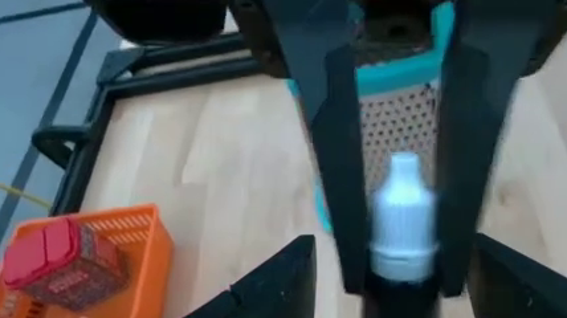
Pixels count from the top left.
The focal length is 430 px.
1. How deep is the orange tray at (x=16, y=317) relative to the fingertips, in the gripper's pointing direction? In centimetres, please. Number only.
22.4
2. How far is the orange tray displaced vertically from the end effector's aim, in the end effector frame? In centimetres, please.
20.2 down
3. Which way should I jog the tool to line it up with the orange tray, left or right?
left
